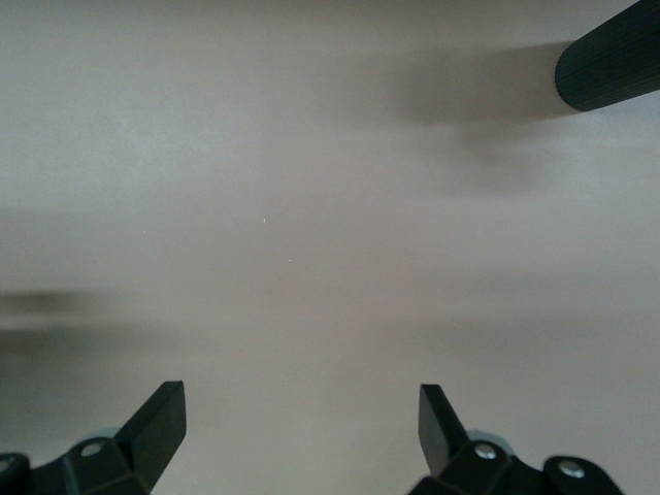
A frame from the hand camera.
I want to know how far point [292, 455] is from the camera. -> 0.624 m
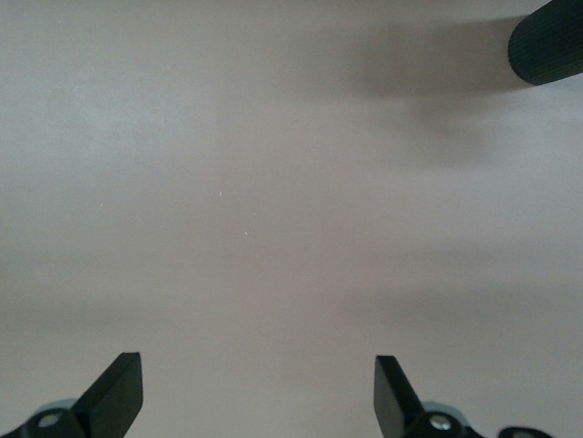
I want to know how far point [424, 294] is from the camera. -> 0.594 m
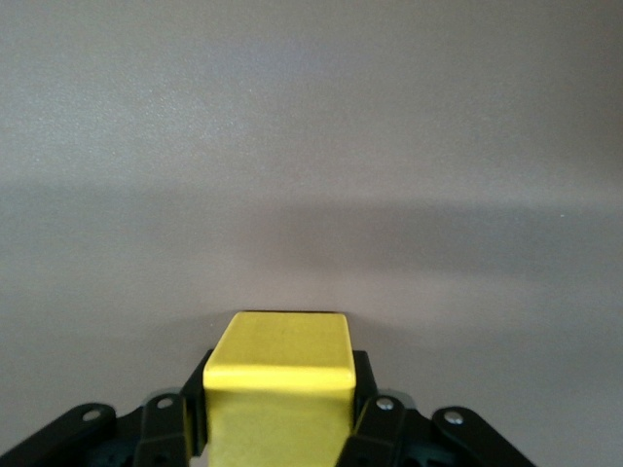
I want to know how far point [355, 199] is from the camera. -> 0.163 m
